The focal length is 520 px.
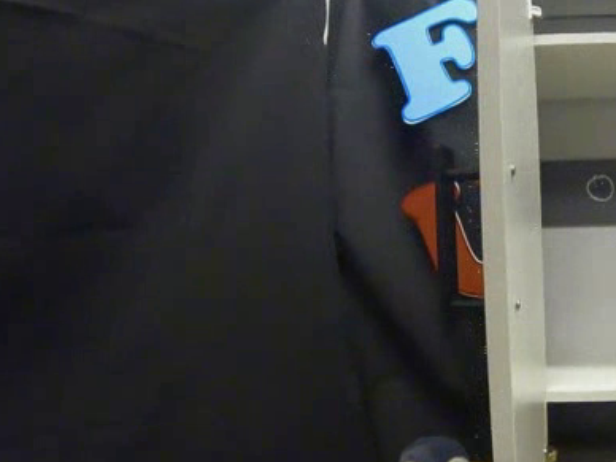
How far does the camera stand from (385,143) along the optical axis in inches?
47.39

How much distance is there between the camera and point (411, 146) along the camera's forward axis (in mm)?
1181

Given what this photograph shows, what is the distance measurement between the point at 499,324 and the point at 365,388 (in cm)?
103.1

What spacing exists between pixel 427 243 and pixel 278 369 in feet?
1.522

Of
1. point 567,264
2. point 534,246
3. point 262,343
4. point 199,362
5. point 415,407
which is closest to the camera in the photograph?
point 534,246

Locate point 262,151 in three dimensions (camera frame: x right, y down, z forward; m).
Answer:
(-0.103, -0.184, 1.072)

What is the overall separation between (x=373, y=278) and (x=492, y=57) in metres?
0.964

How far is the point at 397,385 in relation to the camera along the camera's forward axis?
120.3 centimetres

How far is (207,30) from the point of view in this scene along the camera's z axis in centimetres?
93.6

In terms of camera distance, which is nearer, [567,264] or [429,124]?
[567,264]

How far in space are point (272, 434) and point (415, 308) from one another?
18.42 inches

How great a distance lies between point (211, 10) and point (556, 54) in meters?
0.700

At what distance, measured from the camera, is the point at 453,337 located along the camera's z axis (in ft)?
3.723

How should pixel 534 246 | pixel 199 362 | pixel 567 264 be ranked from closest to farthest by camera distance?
pixel 534 246 → pixel 567 264 → pixel 199 362

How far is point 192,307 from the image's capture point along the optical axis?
3.027ft

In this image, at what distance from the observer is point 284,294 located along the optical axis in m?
1.105

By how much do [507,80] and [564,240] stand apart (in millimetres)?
512

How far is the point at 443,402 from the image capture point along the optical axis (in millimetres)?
1152

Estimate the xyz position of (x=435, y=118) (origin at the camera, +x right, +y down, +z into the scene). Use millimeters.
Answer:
(283, -301, 1156)

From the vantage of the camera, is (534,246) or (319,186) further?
(319,186)

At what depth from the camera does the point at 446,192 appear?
111.8cm

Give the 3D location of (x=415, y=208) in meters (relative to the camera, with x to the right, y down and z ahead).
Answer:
(0.246, -0.058, 1.172)

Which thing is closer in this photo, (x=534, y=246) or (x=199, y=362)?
(x=534, y=246)
